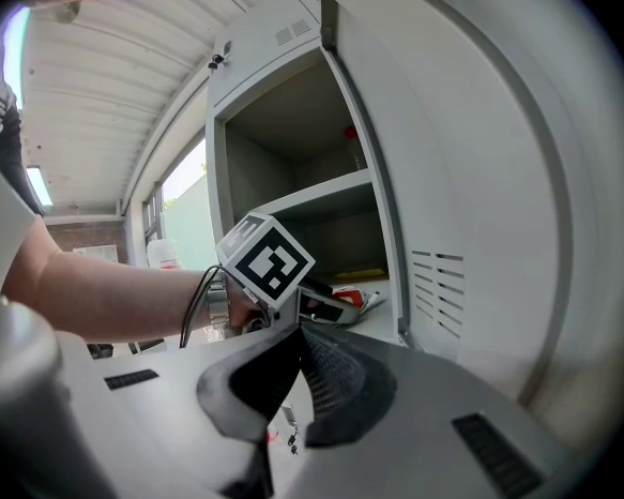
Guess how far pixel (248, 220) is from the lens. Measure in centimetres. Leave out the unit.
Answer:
17.3
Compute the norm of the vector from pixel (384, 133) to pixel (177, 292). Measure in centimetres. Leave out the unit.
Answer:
27.7
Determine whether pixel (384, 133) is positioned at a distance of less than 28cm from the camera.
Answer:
yes
